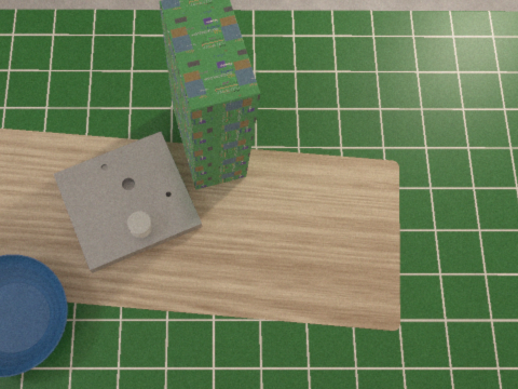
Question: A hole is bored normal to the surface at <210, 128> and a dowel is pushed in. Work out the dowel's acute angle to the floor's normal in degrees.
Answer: 90

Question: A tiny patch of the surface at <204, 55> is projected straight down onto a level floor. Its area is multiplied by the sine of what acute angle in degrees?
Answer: 90

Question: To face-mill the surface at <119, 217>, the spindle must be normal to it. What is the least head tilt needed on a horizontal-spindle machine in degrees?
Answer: 90

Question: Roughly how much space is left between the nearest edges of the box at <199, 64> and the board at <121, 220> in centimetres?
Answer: 1.2

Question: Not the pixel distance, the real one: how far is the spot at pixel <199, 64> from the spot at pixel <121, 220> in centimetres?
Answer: 26.5

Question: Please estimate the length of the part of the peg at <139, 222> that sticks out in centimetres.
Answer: 2.2

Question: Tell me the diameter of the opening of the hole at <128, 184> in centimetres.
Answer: 1.7

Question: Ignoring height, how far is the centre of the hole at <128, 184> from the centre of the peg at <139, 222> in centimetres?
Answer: 6.1

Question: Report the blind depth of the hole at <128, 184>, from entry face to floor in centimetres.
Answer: 1.3

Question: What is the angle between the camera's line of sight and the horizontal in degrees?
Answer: 72

